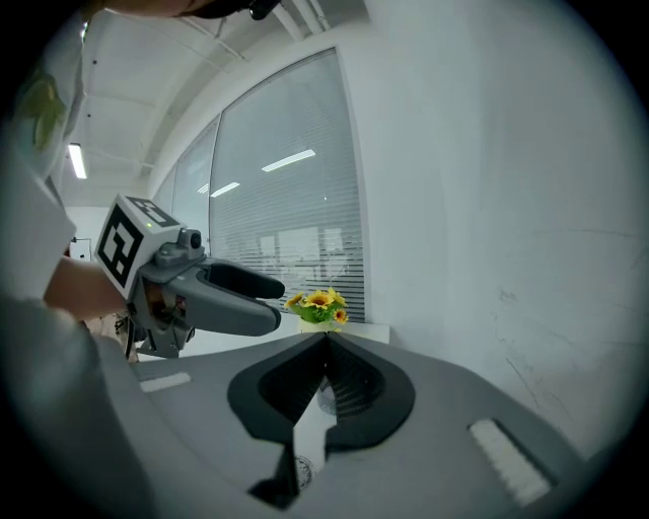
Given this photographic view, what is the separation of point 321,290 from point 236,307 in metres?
0.553

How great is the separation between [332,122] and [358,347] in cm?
81.0

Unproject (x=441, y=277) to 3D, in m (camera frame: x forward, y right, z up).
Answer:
(0.446, 0.393, -0.069)

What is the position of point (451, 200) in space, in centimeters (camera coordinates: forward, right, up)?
(40.8, 41.9, 18.9)

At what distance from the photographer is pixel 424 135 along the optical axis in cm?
40.9

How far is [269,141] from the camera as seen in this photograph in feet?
2.280

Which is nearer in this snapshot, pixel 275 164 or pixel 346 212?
pixel 346 212

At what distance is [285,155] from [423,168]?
61.5 cm

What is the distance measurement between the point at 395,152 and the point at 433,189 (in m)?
0.187

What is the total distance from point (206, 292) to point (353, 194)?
1.854 ft

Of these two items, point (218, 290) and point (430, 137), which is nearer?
point (218, 290)

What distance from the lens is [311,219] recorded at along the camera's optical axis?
635mm

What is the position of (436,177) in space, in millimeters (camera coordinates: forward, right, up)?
(419, 375, 268)

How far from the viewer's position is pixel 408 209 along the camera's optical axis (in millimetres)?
471

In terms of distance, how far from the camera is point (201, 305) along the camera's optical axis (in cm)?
9.4

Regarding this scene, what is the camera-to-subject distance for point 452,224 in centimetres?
41.7

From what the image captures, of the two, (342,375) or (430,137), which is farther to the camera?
(430,137)

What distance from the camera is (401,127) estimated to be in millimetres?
437

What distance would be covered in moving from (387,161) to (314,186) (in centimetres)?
30.7

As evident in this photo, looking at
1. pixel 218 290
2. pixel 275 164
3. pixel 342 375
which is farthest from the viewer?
pixel 275 164

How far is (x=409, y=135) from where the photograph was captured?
0.431 metres

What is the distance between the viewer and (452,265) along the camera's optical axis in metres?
0.428

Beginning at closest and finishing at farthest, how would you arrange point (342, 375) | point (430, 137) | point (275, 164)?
point (342, 375) < point (430, 137) < point (275, 164)
